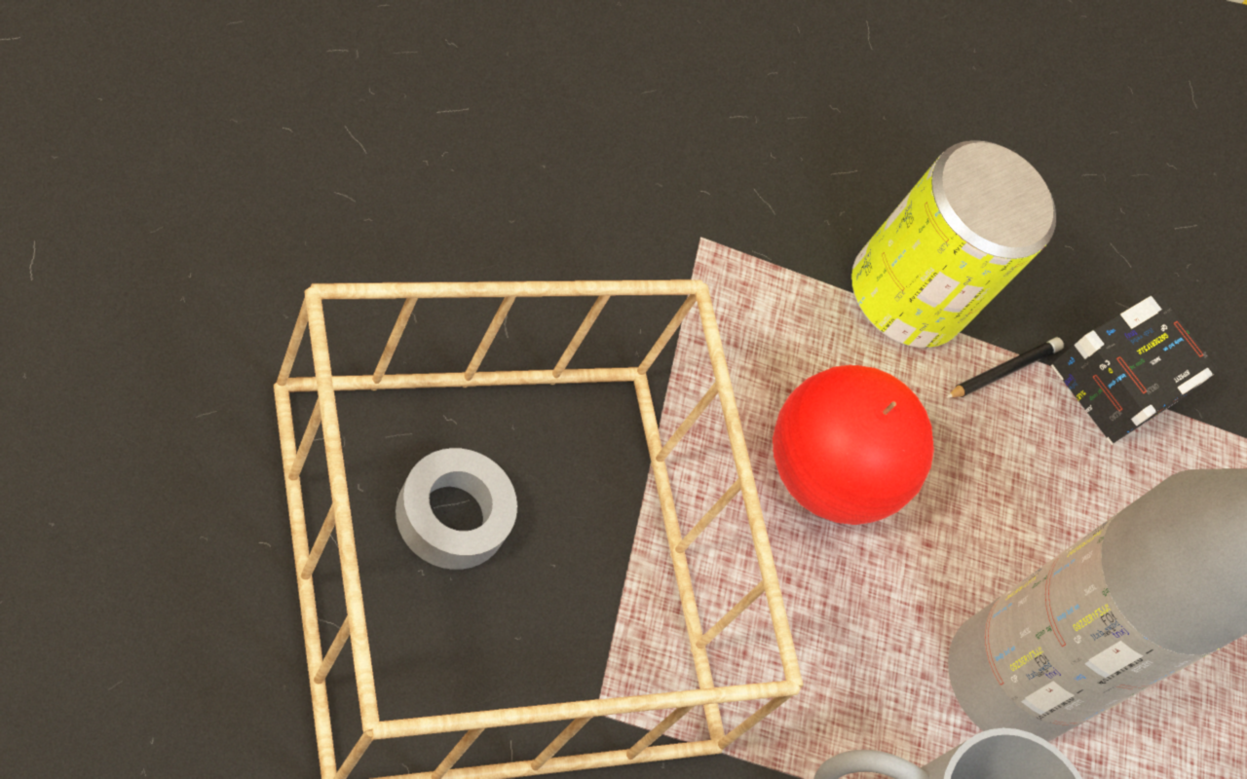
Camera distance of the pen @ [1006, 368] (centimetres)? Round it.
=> ~103 cm
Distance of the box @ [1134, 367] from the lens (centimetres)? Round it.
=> ~102 cm
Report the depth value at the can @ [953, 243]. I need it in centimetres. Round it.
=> ~94 cm
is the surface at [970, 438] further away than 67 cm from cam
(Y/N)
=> Y
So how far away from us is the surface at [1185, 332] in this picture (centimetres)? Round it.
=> ~104 cm
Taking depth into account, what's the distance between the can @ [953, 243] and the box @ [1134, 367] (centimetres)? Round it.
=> ~16 cm
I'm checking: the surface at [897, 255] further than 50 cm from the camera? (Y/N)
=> Y
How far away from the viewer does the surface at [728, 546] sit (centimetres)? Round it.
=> ~93 cm
